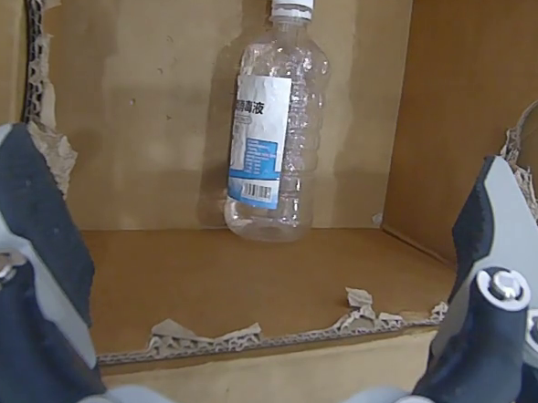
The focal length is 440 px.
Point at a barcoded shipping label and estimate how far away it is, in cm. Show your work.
Pixel: (262, 97)
Edges: (251, 205), (265, 76)
Apparent size = sqrt((265 - 251)^2 + (205 - 76)^2) = 130 px
True size ≈ 9.0 cm
Depth = focal length * true size / apparent size = 440 * 9.0 / 130 = 30.5 cm
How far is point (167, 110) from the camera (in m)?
0.33
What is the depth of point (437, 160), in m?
0.36
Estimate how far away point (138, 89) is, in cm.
32.0
